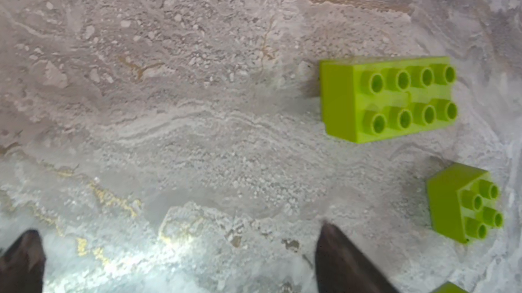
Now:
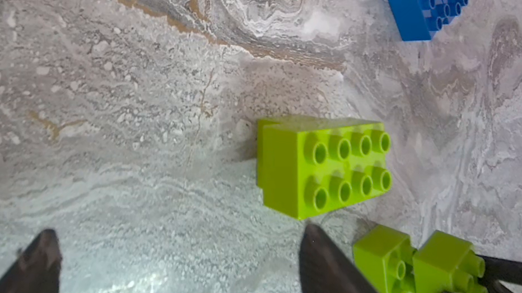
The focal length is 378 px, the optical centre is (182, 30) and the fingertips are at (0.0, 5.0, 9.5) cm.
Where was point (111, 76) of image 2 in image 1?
[181, 26]
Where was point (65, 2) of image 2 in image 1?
out of view
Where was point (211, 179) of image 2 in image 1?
[277, 114]
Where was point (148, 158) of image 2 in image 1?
[217, 95]
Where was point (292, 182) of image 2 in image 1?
[350, 111]
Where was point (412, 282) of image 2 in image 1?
[493, 215]
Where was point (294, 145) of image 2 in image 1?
[350, 77]
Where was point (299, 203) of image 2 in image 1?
[357, 129]
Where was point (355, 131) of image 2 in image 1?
[417, 64]
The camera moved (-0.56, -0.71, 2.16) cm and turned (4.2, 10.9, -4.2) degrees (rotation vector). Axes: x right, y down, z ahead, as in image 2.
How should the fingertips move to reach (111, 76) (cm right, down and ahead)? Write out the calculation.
Same point in image 1: (181, 26)
Lens distortion: small, but non-square pixels can throw off triangulation
Estimated depth: about 14.7 cm
Right of the camera = (x - centre x) * depth / focal length = (111 - 182) * 14.7 / 378 = -2.8 cm
Down from the camera = (y - centre y) * depth / focal length = (76 - 30) * 14.7 / 378 = 1.8 cm
Offset = (right, down, depth) - fingertips = (-2.8, 1.8, 14.7) - (0.0, 5.0, 9.5) = (-2.8, -3.2, 5.2) cm
Is that point where the fingertips would close? no
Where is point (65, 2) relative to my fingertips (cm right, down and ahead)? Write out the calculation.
Same point in image 1: out of view, so can't triangulate
Estimated depth: about 13.8 cm
Right of the camera = (x - centre x) * depth / focal length = (65 - 182) * 13.8 / 378 = -4.3 cm
Down from the camera = (y - centre y) * depth / focal length = (2 - 30) * 13.8 / 378 = -1.0 cm
Offset = (right, down, depth) - fingertips = (-4.3, -1.0, 13.8) - (0.0, 5.0, 9.5) = (-4.3, -6.0, 4.3) cm
Is that point where the fingertips would close? no
